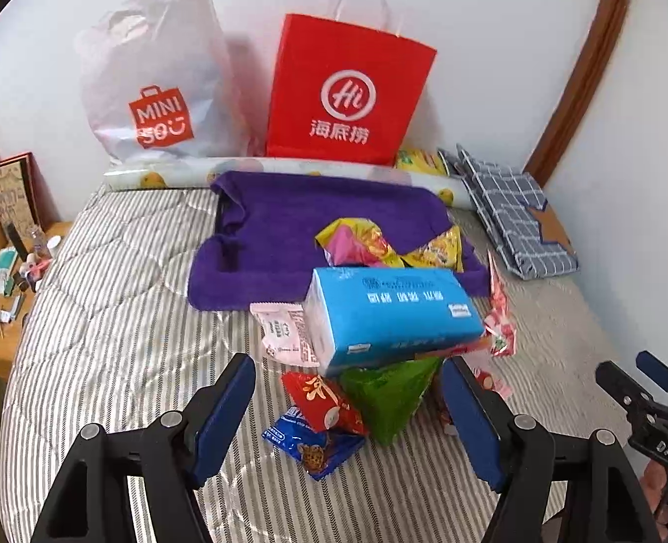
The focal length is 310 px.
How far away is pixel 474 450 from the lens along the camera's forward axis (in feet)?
0.227

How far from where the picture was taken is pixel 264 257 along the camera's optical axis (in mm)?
347

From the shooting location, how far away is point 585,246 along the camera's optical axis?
0.557m

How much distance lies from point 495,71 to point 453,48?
0.397 feet

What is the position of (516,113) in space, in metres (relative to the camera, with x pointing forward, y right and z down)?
(0.568, 0.437, -0.388)

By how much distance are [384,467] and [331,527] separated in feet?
0.223

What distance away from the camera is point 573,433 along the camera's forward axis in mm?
250

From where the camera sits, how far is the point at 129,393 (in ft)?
0.664

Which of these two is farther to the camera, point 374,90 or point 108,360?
point 374,90

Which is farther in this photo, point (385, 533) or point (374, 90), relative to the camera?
point (374, 90)

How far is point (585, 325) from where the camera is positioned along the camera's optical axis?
403 millimetres

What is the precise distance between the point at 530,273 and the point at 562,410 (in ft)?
0.764

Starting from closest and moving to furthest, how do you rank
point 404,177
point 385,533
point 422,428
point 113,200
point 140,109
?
point 385,533
point 422,428
point 140,109
point 113,200
point 404,177

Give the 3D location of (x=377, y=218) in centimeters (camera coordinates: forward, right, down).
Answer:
(45.3, 6.6, -8.1)

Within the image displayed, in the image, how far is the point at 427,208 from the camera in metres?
0.479

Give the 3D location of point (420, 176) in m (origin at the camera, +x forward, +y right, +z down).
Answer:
(0.506, 0.151, -0.169)

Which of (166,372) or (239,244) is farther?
(239,244)

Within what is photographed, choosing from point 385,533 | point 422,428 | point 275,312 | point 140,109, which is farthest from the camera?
point 140,109

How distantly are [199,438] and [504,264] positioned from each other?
20.33 inches

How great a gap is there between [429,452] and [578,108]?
829mm

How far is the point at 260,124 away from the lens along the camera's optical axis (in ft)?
1.694

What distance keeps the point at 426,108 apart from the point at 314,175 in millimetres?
315

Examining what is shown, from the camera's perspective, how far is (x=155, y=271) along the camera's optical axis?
0.300 m
